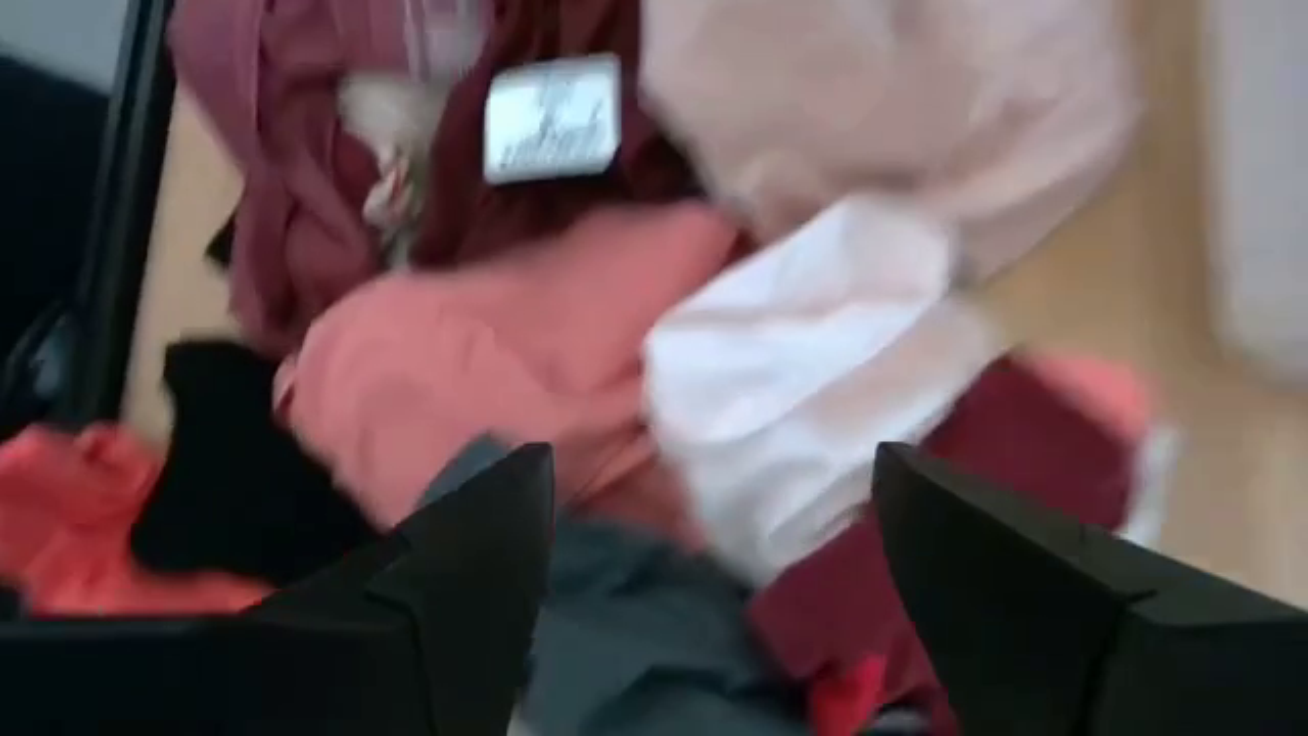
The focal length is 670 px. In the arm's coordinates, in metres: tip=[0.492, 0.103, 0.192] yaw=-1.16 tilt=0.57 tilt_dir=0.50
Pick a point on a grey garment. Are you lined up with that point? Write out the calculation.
Grey garment: at (650, 667)
Where the gripper would land: (705, 495)
Offset right in the image ≈ -0.016 m
Offset up in the image ≈ -0.047 m
Image right, in the arm's axes = (cos(yaw), sin(yaw)) = (cos(-1.16), sin(-1.16)) = (0.399, -0.917)
Image up, in the arm's axes = (-sin(yaw), cos(yaw)) = (0.917, 0.399)
Move = offset right × image right + offset up × image up = -0.016 × (0.399, -0.917) + (-0.047) × (0.917, 0.399) = (-0.049, -0.004) m
New position = tip + move = (0.492, 0.103) + (-0.049, -0.004) = (0.443, 0.099) m
Distance to move = √((-0.049)² + (-0.004)²) = 0.049 m
Lined up (within 0.02 m)? 0.049 ≥ 0.02, so no
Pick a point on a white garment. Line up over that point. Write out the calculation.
White garment: at (820, 356)
Where the gripper would land: (705, 495)
Offset right in the image ≈ 0.035 m
Offset up in the image ≈ 0.042 m
Image right, in the arm's axes = (cos(yaw), sin(yaw)) = (cos(-1.16), sin(-1.16)) = (0.399, -0.917)
Image up, in the arm's axes = (-sin(yaw), cos(yaw)) = (0.917, 0.399)
Move = offset right × image right + offset up × image up = 0.035 × (0.399, -0.917) + 0.042 × (0.917, 0.399) = (0.052, -0.015) m
New position = tip + move = (0.492, 0.103) + (0.052, -0.015) = (0.544, 0.088) m
Distance to move = √(0.052² + (-0.015)²) = 0.054 m
Lined up before the move (within 0.02 m)? 0.054 ≥ 0.02, so no
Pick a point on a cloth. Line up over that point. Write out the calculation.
Cloth: at (851, 111)
Where the gripper would land: (705, 495)
Offset right in the image ≈ 0.055 m
Offset up in the image ≈ 0.141 m
Image right, in the arm's axes = (cos(yaw), sin(yaw)) = (cos(-1.16), sin(-1.16)) = (0.399, -0.917)
Image up, in the arm's axes = (-sin(yaw), cos(yaw)) = (0.917, 0.399)
Move = offset right × image right + offset up × image up = 0.055 × (0.399, -0.917) + 0.141 × (0.917, 0.399) = (0.151, 0.006) m
New position = tip + move = (0.492, 0.103) + (0.151, 0.006) = (0.643, 0.109) m
Distance to move = √(0.151² + 0.006²) = 0.151 m
Lined up before the move (within 0.02 m)? 0.151 ≥ 0.02, so no
